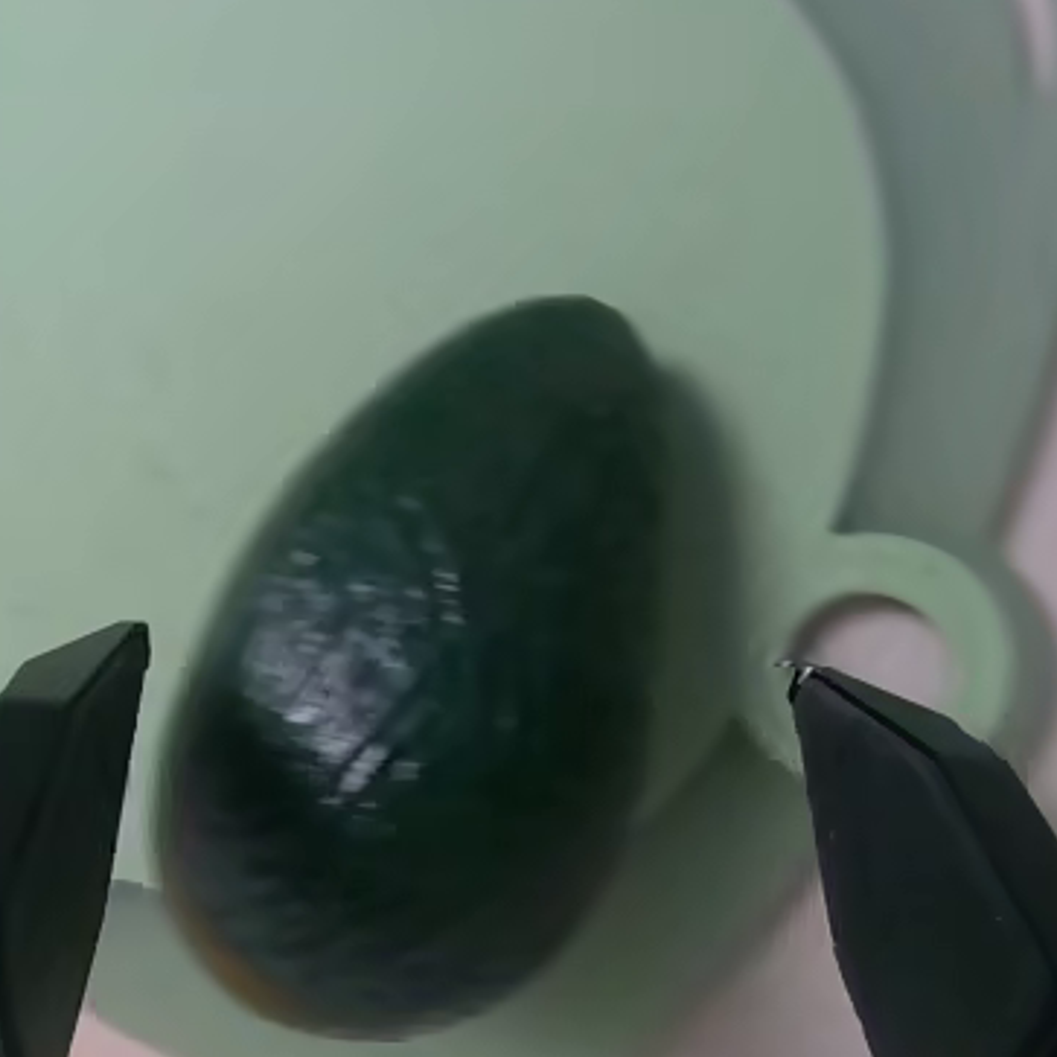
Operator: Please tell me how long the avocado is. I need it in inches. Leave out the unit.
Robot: 3.4
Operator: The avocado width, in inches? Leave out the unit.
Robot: 1.9
